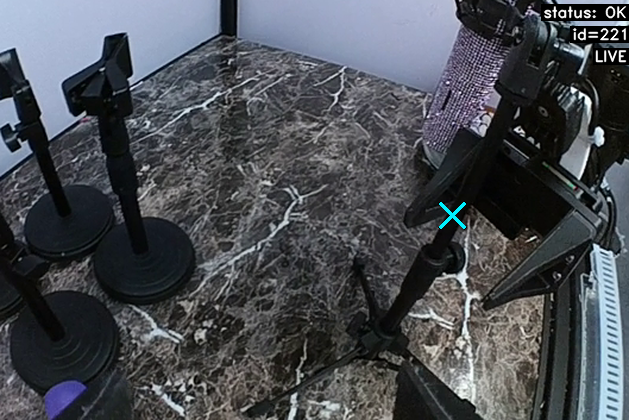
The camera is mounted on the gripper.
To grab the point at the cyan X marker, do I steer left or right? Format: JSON {"result": "right"}
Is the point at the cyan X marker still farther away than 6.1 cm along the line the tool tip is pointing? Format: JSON {"result": true}
